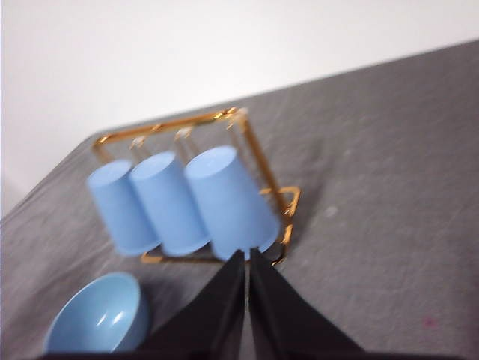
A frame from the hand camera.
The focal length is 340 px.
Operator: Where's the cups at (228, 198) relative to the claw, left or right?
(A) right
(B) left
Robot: (B)
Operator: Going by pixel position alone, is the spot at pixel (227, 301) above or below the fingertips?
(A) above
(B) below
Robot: (B)
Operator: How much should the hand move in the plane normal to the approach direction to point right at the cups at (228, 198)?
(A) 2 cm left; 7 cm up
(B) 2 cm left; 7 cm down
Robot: (B)
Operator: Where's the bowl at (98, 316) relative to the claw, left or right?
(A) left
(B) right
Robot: (A)
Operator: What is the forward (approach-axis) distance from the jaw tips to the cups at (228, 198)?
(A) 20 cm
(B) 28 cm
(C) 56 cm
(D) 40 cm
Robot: (A)
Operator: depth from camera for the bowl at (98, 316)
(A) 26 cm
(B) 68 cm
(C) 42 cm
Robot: (C)
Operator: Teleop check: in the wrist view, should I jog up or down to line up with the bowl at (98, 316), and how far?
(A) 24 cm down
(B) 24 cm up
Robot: (A)
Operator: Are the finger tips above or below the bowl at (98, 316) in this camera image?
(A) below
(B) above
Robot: (B)
